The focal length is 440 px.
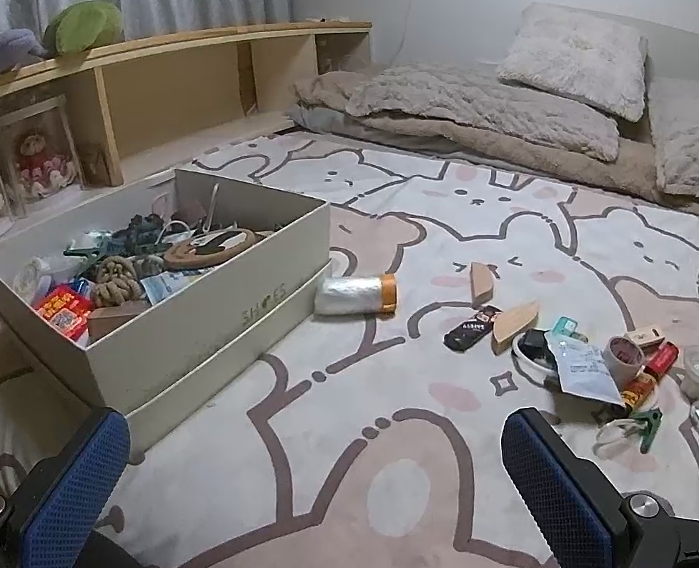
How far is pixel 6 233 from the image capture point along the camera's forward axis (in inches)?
24.69

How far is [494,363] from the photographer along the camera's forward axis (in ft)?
1.322

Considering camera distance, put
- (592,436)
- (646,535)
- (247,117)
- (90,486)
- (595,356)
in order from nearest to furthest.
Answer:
(646,535), (90,486), (592,436), (595,356), (247,117)

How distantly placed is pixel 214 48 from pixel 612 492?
4.553 feet

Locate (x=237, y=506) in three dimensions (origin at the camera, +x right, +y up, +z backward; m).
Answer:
(-0.076, -0.156, -0.274)

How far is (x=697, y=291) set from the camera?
1.596ft

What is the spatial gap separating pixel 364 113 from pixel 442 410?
87.2 centimetres

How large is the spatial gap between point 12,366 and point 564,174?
101.6 centimetres

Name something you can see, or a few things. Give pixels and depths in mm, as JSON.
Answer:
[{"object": "dark packet", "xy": [472, 329], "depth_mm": 435}, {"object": "paper sachet", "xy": [586, 369], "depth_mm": 338}, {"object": "green clip", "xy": [647, 426], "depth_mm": 305}, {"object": "tape roll", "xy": [625, 354], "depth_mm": 359}, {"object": "white roll", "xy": [357, 296], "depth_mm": 468}, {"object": "bed", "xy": [386, 508], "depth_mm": 273}]

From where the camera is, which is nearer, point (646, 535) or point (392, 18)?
point (646, 535)

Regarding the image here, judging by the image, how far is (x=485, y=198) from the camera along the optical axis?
29.83 inches

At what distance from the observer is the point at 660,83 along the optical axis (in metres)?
0.887

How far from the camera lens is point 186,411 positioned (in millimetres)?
343

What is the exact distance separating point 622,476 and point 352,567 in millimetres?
214

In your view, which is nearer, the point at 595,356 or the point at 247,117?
the point at 595,356

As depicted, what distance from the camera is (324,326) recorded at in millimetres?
465

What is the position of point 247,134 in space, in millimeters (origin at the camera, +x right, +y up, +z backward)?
(-253, 377, -1048)

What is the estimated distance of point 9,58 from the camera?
47.1 cm
